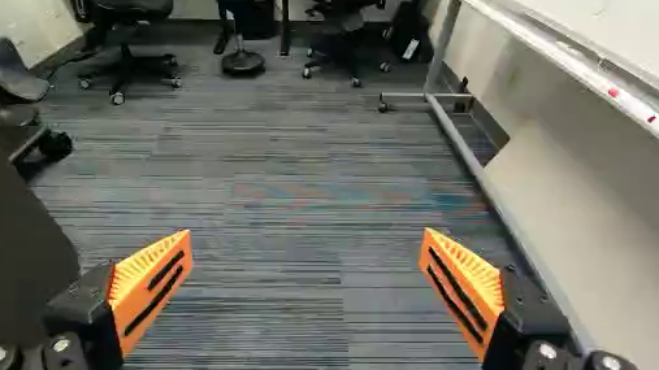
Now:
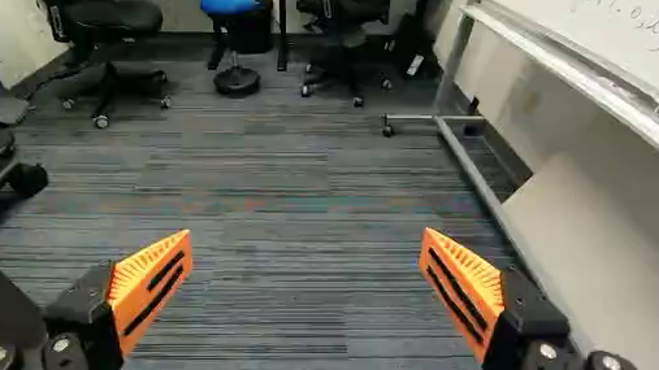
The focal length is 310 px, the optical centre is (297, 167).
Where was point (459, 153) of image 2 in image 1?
[448, 126]
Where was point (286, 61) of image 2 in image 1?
[288, 47]
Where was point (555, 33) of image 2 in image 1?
[524, 6]
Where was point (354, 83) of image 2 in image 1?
[353, 66]
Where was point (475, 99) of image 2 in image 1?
[464, 79]
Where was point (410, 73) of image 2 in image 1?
[406, 57]
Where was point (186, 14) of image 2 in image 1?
[194, 2]
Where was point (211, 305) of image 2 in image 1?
[222, 247]
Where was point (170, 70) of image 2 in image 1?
[180, 54]
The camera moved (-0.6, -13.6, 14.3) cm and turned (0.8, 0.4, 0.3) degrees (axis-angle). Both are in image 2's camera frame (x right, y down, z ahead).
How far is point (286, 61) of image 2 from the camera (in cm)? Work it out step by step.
Same point in image 1: (288, 47)
Lens distortion: small
Without the rotation = (288, 47) rotated by (-0.8, -0.4, -0.3) degrees = (285, 52)
Shift in y = 52 - 61 = -9 px, too small to triangulate
Estimated depth: about 253.4 cm
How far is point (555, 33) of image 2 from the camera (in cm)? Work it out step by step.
Same point in image 1: (524, 6)
Lens distortion: small
Without the rotation = (524, 6) rotated by (-0.8, -0.4, -0.3) degrees = (518, 11)
Shift in x = 518 - 555 = -37 px
Pixels from centre = 518 - 297 = 221 px
Depth = (focal length * move right - pixels from centre * move ahead) / shift = (310 * (-0.6) - 221 * 14.3) / (-37) = (-186 - 3160.3) / (-37) = -3346.3 / (-37) = 90.4 cm
